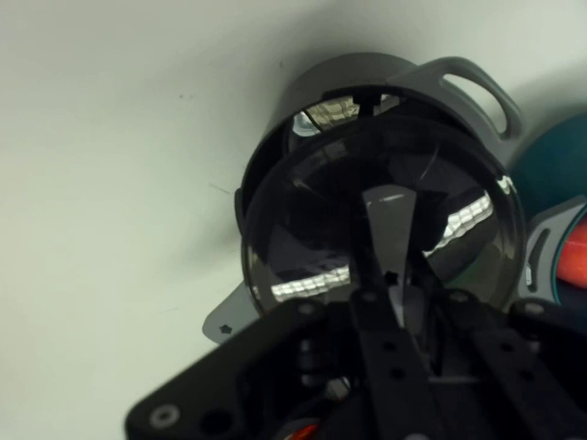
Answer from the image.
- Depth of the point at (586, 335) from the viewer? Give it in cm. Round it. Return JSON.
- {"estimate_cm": 11}
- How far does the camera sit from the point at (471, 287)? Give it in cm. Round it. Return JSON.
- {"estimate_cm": 19}
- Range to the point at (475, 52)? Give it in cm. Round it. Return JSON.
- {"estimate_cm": 25}
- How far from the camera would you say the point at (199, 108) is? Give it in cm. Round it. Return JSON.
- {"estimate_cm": 26}
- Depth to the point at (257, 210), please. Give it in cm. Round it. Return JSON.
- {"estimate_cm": 18}
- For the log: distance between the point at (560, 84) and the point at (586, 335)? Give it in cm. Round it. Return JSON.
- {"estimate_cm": 20}
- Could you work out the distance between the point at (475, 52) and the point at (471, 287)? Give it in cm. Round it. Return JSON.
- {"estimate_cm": 14}
